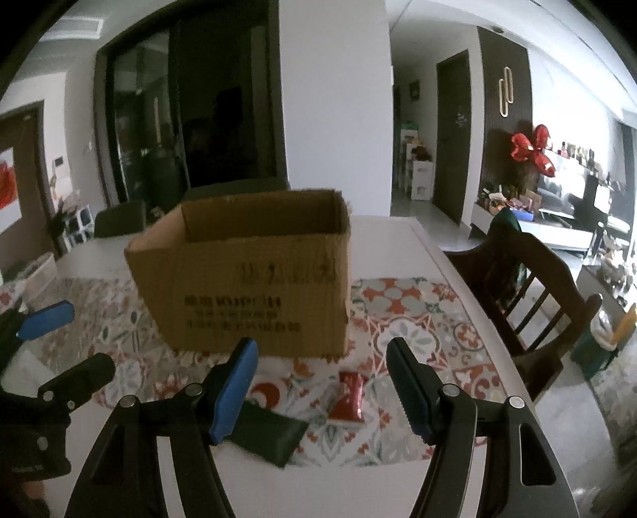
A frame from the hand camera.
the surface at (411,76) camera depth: 286.8 cm
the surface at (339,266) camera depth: 19.9 cm
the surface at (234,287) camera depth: 21.0 cm
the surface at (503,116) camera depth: 148.6 cm
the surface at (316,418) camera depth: 20.6 cm
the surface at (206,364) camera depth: 26.0 cm
